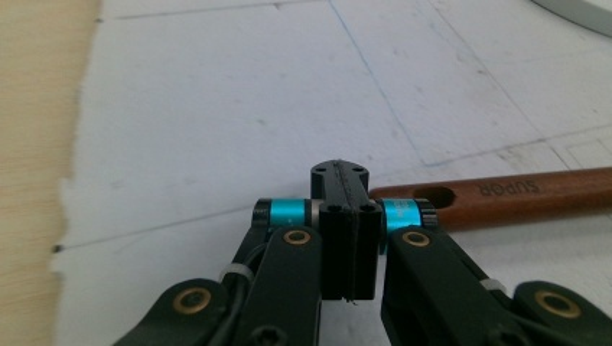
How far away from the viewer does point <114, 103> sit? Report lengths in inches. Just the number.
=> 5.6
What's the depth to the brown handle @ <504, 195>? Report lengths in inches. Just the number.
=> 4.3
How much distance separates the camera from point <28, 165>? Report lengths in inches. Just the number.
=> 5.0
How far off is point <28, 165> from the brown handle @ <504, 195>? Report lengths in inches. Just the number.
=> 7.3
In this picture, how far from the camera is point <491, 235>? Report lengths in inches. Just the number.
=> 4.7
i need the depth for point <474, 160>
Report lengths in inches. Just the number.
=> 5.4
